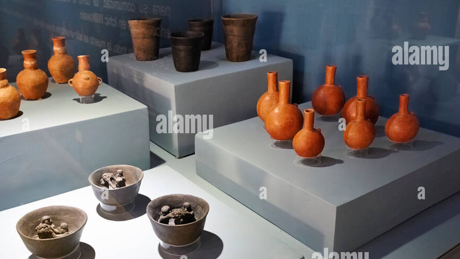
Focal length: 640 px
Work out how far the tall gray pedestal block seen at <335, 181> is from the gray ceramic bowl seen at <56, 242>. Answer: Around 0.69m.
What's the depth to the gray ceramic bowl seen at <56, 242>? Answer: Around 1.40m.
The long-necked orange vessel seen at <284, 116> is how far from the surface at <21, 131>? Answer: Around 0.72m.
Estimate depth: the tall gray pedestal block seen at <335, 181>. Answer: Around 1.58m.
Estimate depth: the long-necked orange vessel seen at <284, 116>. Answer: Around 1.76m.
